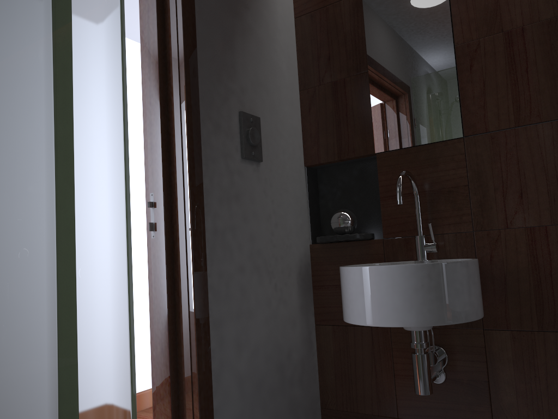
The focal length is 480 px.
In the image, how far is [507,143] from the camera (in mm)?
1550

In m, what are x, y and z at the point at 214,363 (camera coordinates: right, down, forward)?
(-0.19, 0.45, 1.42)

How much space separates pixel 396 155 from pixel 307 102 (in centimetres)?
45

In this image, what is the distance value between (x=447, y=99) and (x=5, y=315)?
64.8 inches

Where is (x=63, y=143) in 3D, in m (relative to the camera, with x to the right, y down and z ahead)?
(-0.12, -0.04, 0.27)

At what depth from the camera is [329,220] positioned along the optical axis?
2.03 metres

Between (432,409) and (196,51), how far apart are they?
141cm

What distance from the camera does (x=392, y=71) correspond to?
1777 mm

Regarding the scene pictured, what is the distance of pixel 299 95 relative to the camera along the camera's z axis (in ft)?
6.58

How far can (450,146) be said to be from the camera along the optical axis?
1649 millimetres

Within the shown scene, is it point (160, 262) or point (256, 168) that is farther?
point (256, 168)

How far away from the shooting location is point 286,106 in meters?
1.91

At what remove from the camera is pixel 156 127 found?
146cm

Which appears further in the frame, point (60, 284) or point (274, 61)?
point (274, 61)

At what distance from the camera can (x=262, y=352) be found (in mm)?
1615

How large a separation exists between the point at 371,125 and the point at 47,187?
5.43ft

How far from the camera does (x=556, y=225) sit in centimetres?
146

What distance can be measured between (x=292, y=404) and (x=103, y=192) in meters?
1.61

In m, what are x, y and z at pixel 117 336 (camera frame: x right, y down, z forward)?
(-0.10, 0.08, 0.29)

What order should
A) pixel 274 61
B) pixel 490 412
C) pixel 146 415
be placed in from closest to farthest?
pixel 490 412
pixel 274 61
pixel 146 415

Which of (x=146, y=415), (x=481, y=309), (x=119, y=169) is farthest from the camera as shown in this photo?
(x=146, y=415)

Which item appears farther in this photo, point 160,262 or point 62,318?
point 160,262

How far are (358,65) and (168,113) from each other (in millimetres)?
793
